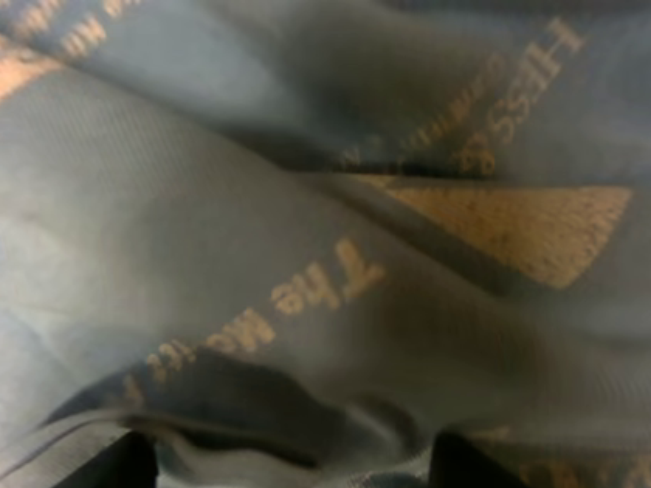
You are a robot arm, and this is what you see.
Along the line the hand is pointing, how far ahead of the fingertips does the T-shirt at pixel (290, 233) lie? around 0.008 m
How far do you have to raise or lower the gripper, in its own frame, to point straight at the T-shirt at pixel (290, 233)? up: 0.043 m
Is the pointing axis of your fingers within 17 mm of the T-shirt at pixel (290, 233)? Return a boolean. false
